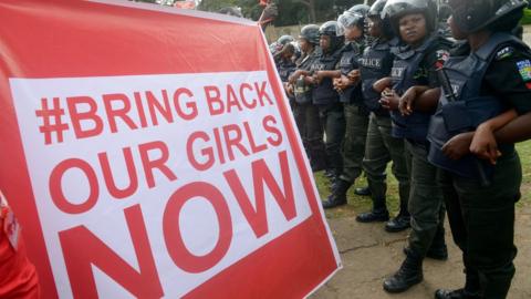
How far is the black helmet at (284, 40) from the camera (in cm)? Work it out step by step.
Edges: (276, 43), (292, 36)
Real size ≈ 31.7 cm
Size in pixels = √((292 - 276)² + (43 - 36)²) = 17 px
Focal length ≈ 440 px
Depth = focal length · real size / size in pixels = 440 · 31.7 / 17 = 820.5 cm
